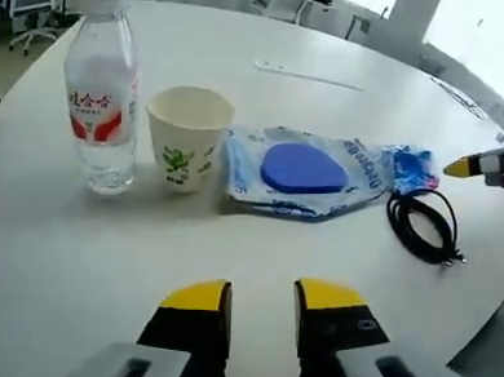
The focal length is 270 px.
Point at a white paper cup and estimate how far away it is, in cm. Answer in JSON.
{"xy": [191, 119], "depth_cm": 24.3}
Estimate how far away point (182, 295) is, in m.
0.094
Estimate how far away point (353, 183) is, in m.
0.329
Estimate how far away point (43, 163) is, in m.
0.215
